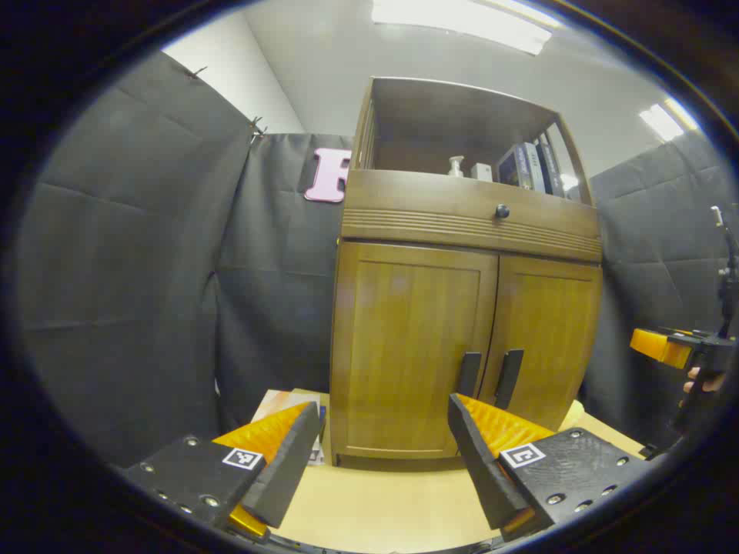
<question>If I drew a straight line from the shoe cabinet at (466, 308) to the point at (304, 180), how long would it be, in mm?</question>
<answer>1154 mm</answer>
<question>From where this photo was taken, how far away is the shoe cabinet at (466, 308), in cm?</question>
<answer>47.7 cm</answer>
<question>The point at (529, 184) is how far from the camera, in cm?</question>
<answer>64.1 cm</answer>
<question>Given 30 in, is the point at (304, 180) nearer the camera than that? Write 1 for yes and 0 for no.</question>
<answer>0</answer>
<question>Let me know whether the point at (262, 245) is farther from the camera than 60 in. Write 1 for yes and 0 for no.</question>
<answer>0</answer>
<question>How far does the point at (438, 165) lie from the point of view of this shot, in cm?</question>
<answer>94.1 cm</answer>
